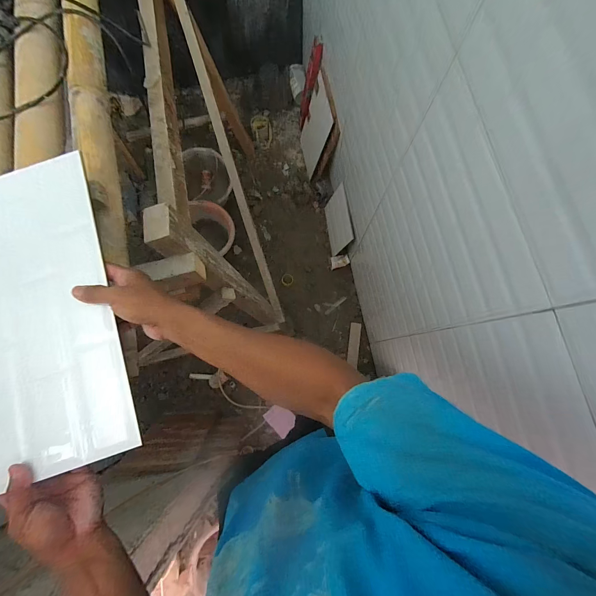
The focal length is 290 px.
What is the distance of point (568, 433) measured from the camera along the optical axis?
0.368 metres

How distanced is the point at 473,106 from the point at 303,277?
1026 mm

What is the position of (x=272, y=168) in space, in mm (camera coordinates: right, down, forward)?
(-132, -660, 1478)

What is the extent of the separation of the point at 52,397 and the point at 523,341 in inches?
24.44

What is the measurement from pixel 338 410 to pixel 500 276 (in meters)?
0.337

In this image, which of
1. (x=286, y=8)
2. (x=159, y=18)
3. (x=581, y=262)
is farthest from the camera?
(x=286, y=8)

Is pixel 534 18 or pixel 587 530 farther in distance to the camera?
pixel 534 18

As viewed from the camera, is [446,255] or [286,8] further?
[286,8]

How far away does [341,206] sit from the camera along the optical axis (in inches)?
48.61

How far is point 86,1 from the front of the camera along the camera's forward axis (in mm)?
584

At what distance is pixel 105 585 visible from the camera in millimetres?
309

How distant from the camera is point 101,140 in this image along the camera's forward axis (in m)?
0.500

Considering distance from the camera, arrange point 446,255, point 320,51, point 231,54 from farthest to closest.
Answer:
point 231,54 > point 320,51 > point 446,255

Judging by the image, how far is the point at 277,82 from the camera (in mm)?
1550

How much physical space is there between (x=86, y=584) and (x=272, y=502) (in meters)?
0.212

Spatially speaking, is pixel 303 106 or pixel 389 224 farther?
pixel 303 106

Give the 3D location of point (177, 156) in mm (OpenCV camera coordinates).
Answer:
(-269, -315, 648)

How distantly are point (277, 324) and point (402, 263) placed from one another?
1.674ft

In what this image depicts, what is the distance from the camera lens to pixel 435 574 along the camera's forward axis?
6.05 inches

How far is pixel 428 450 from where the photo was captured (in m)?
0.222

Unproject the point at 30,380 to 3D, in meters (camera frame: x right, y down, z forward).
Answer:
(-0.322, 0.099, 0.350)

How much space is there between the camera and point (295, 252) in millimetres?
1404

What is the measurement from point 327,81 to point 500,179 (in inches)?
39.50
